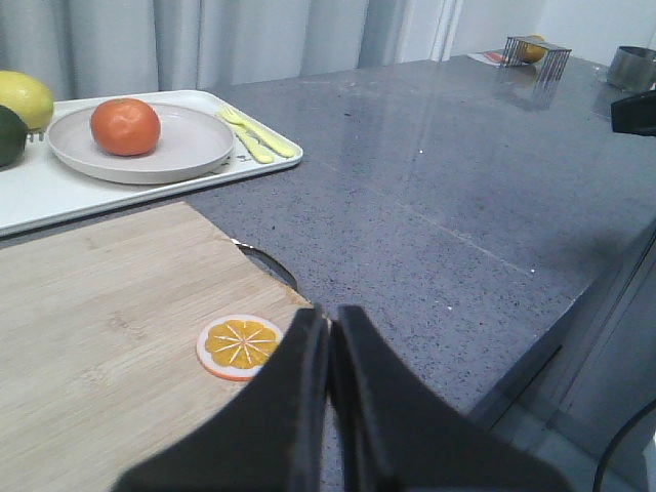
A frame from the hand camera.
- How far does the camera sit from pixel (311, 341)?
- It's about 102 mm away.
- How far does the camera sit from pixel (426, 262)?
- It's about 480 mm away.
- How far does the camera sit from pixel (490, 340)?
- It's about 400 mm away.
- How far does the camera sit from pixel (175, 217)?
- It's about 456 mm away.
- How far does the camera sit from pixel (480, 210)?
- It's about 589 mm away.
- How far does the camera sit from pixel (253, 414)?
- It's about 74 mm away.
- what depth is pixel (458, 429) at
- Depth: 70 mm.
- how far apart pixel (490, 340) and pixel (253, 414)
- The distance is about 360 mm.
